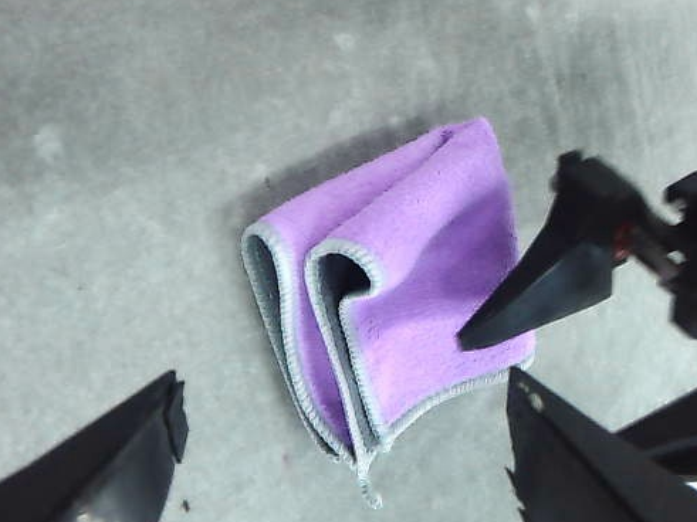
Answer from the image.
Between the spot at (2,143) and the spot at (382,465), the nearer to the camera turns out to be the spot at (2,143).
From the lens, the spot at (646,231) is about 23.2 centimeters away.
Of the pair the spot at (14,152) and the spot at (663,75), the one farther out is the spot at (663,75).
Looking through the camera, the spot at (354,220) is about 23.4 centimeters away.
